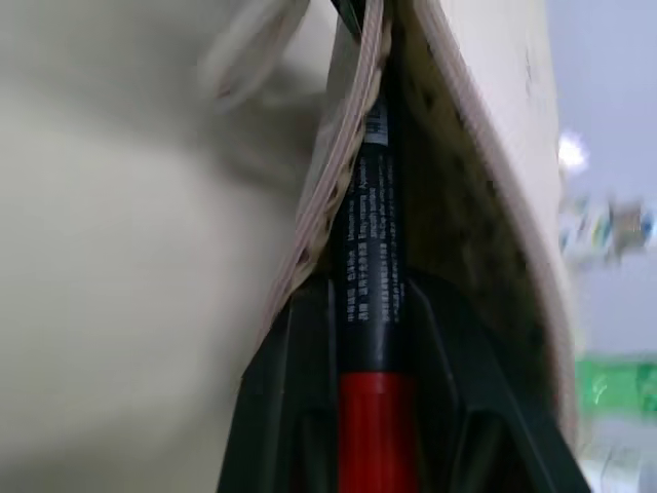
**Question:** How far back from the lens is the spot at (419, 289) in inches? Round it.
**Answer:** 3 inches

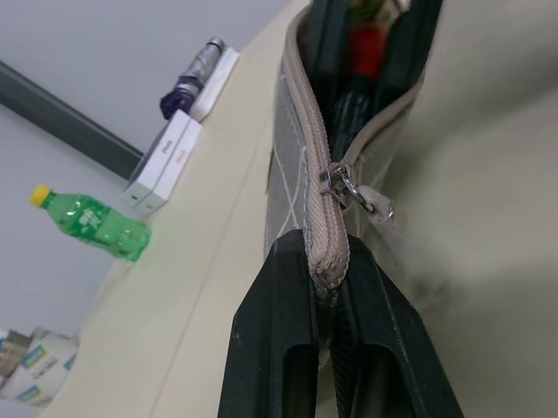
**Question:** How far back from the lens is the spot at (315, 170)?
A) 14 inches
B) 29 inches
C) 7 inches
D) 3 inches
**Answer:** D)

